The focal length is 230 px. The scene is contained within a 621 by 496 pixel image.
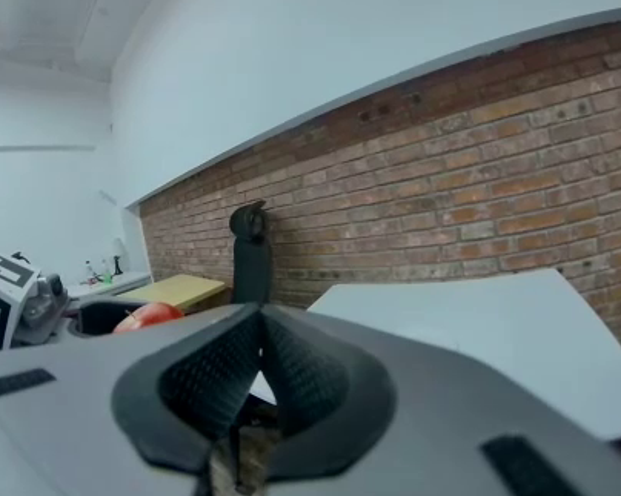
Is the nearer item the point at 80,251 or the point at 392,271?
the point at 392,271

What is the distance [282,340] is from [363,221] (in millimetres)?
797

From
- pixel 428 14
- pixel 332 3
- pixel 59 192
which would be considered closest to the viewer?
pixel 428 14

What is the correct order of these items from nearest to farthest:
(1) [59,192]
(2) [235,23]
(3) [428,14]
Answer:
(3) [428,14] → (2) [235,23] → (1) [59,192]

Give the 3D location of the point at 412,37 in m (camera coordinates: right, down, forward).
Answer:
(0.317, -0.567, 0.474)

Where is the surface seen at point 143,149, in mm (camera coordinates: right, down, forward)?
(-1214, -677, 1325)

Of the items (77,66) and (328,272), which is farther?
(77,66)

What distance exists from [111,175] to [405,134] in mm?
2447

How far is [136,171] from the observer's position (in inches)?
57.37

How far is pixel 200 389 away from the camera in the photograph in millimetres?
75

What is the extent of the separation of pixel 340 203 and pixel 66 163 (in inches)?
93.66

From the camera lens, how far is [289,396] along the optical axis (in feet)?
0.323

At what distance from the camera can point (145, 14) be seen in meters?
0.995

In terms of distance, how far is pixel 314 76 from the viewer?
64.3 centimetres

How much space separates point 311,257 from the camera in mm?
1011

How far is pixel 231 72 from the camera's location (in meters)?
0.793

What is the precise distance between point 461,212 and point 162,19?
210.5cm

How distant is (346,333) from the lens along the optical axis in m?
0.090

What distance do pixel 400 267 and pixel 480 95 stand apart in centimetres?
62.3

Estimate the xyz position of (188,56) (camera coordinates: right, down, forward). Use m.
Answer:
(-0.658, -1.039, 0.886)

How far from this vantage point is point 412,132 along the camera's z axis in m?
0.687

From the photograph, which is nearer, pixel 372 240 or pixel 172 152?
pixel 372 240

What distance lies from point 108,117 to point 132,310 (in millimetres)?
2662
